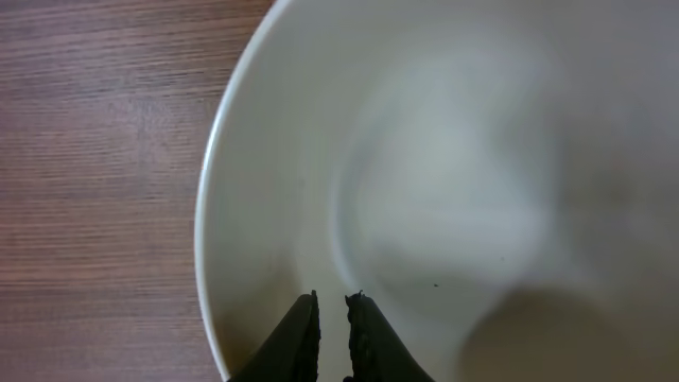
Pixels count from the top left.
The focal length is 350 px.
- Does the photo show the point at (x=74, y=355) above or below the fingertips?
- below
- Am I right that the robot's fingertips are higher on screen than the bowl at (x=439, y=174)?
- no
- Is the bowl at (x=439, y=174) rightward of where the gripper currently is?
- yes
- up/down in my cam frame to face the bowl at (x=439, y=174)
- up
